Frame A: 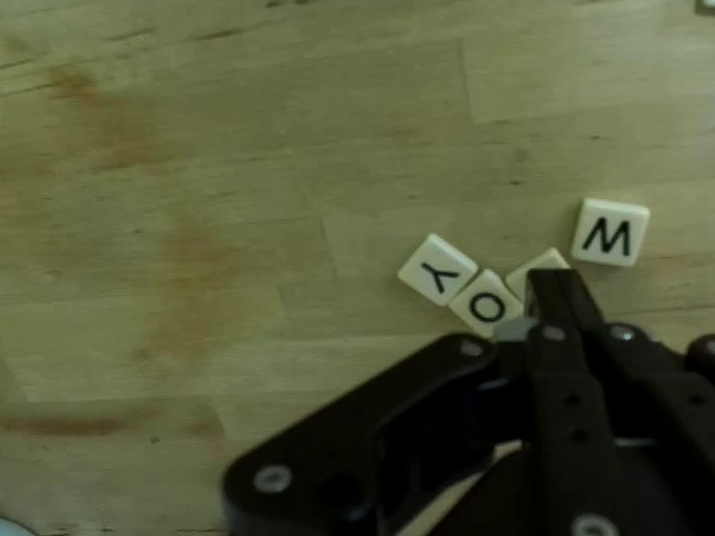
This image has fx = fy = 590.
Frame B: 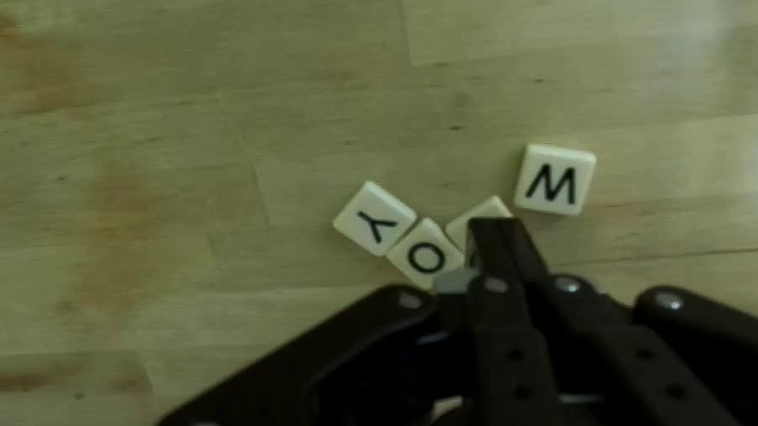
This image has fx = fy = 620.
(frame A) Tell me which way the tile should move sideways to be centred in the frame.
left
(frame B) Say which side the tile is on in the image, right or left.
right
